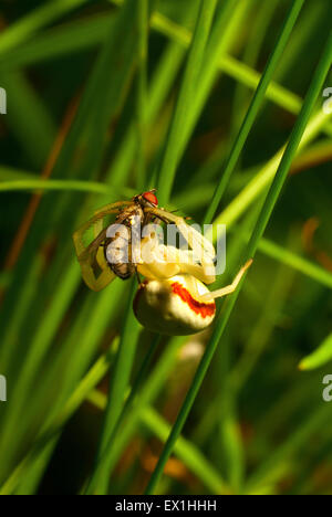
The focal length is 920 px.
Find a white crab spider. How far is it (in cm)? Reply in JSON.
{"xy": [162, 271], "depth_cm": 7.6}
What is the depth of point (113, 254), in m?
0.07
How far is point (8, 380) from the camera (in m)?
0.10
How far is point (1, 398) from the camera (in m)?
0.10
